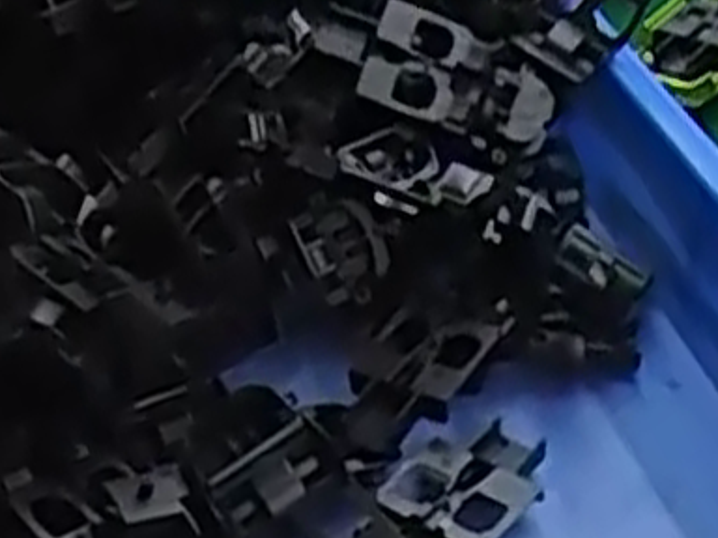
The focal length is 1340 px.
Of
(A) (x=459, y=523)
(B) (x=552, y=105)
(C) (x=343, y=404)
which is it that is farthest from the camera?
(B) (x=552, y=105)

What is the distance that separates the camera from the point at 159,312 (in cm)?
44.6

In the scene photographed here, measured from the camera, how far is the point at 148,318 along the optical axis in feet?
1.460

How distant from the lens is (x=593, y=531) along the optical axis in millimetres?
441

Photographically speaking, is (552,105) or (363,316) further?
(552,105)

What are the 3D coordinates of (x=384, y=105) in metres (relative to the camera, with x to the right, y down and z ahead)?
(0.010, -0.066, 0.540)

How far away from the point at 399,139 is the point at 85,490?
0.635 feet

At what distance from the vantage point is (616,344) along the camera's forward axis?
0.516 m

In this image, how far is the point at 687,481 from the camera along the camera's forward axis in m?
0.471

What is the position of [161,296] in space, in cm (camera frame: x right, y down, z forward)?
(-6.5, 0.9, 44.9)

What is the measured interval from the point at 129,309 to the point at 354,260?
11.4 centimetres

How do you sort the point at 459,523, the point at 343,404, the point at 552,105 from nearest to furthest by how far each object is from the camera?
the point at 459,523 < the point at 343,404 < the point at 552,105

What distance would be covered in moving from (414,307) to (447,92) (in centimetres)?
10.0

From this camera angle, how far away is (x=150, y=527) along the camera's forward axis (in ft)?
1.404

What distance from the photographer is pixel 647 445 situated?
0.485m

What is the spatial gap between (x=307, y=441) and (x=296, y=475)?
1.2 centimetres

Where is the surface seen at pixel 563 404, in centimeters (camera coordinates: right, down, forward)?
(7.7, 5.1, 50.2)

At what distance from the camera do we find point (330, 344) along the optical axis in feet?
1.705

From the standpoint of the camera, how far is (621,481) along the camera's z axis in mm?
460

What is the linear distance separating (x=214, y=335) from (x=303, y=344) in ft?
0.142

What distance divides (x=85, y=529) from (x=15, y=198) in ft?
0.352

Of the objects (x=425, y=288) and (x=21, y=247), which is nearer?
(x=21, y=247)

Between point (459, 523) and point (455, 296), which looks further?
point (455, 296)
